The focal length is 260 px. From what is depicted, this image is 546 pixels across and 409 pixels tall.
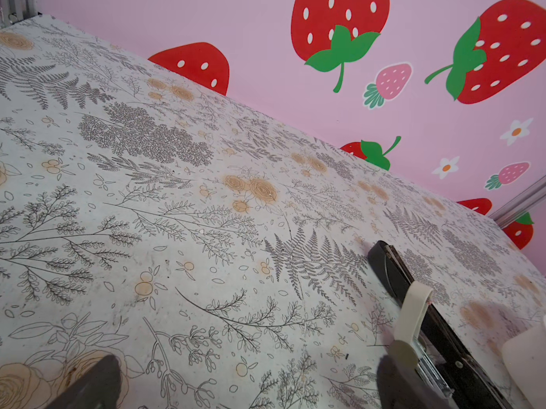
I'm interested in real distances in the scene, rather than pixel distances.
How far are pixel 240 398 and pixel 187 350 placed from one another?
48 mm

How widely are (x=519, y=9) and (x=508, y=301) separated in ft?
1.575

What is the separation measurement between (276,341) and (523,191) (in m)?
0.904

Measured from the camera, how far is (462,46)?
548mm

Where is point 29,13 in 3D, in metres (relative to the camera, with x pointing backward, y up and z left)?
(-0.414, 0.295, 0.400)

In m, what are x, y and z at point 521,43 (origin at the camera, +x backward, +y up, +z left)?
(-0.557, 0.283, -0.465)

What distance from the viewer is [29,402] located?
124 millimetres

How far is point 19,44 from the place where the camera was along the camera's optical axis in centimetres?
32.2

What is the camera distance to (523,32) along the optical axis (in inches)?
21.44

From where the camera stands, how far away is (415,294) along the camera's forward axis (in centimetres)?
24.8

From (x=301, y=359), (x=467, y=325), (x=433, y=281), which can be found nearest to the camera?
(x=301, y=359)

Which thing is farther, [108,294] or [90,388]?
[108,294]

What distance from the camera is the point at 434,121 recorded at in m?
0.636

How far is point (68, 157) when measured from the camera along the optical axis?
242 mm

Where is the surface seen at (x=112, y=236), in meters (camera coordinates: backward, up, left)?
(-0.210, -0.026, 0.136)

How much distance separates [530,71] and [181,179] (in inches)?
28.40

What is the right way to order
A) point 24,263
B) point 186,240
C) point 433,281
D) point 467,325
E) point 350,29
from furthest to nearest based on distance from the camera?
point 350,29 > point 433,281 > point 467,325 > point 186,240 > point 24,263

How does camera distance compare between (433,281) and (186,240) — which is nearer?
(186,240)

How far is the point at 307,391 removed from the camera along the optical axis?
203mm

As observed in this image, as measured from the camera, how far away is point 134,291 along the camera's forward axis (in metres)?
0.189

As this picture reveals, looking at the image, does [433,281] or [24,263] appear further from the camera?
[433,281]

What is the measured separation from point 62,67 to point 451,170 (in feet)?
2.748

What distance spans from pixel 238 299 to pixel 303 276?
0.281ft
